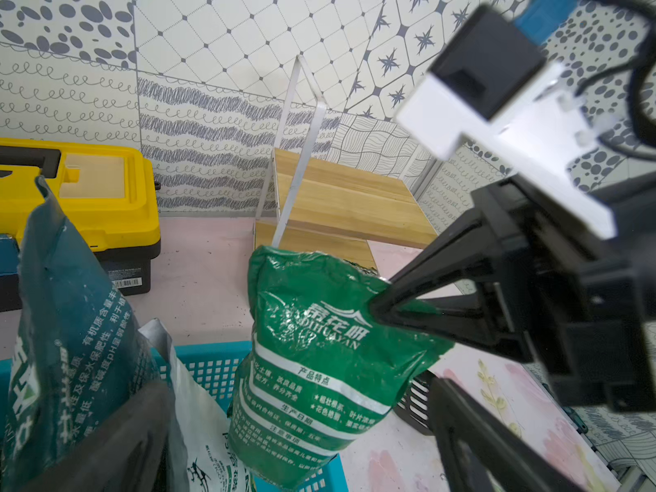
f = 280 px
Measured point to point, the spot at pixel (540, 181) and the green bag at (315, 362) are 149 millimetres apart.
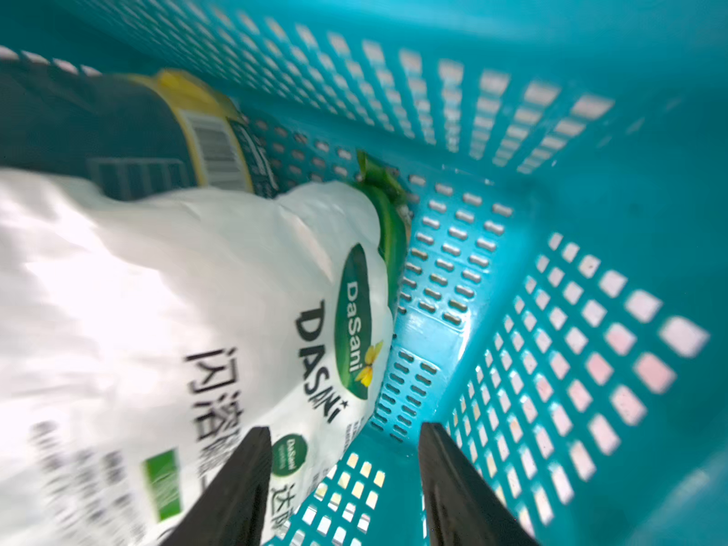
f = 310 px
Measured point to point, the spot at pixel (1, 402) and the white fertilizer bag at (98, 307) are 26 millimetres apart.
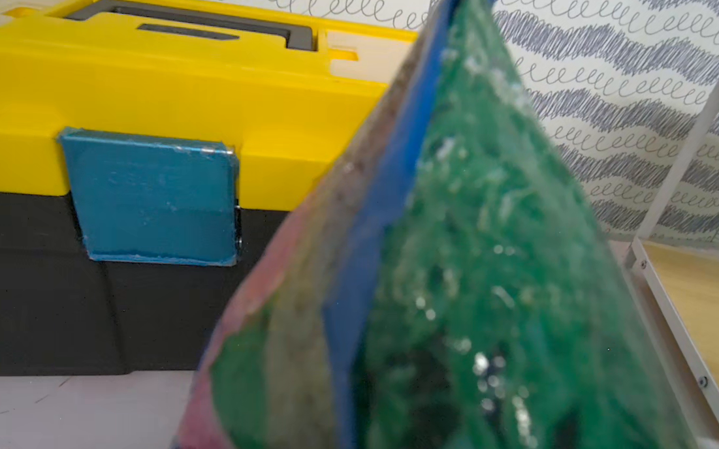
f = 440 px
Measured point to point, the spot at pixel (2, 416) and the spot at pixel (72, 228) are 129 millimetres apart.
